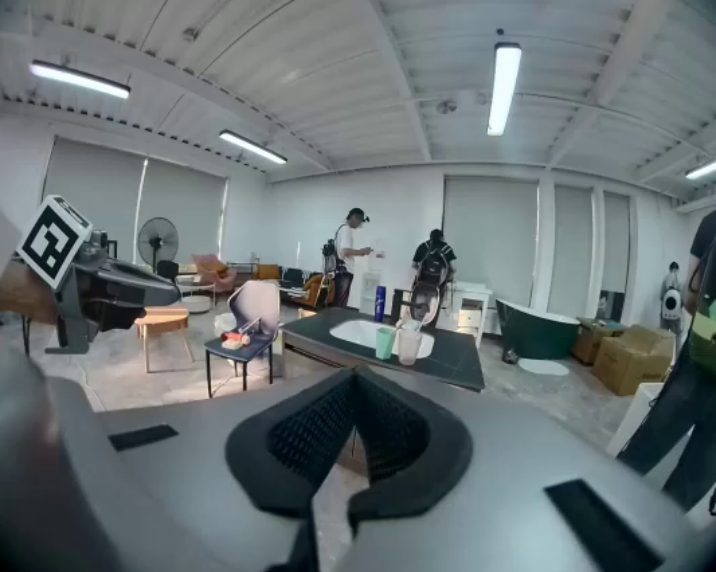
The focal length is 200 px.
Estimate the distance between the camera and the surface at <509, 126>.
Answer:
1.74 meters
How much further from the lens than the surface at <196, 339> is the surface at <358, 235>?
Answer:
1.72 meters
How much is the distance from the surface at <358, 235> to the surface at <196, 339>?
Answer:
2.93 meters
Which is the more distant of the surface at <453, 206> and the surface at <257, 267>?
Answer:
the surface at <257, 267>
Where along the depth axis is the surface at <208, 153>, counting from the camera?
Answer:
2.95 meters
camera to the surface at <484, 118> distance pls
Answer:
1.74 meters
Distance, the surface at <509, 126> to the surface at <484, 118>?
Answer:
0.39 meters
